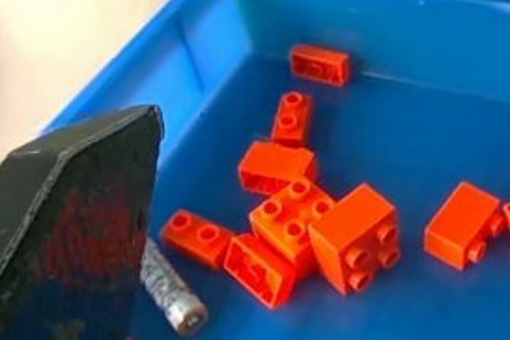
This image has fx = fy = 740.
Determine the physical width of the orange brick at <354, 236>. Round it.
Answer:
4 centimetres.
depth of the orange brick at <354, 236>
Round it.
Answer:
26 centimetres.
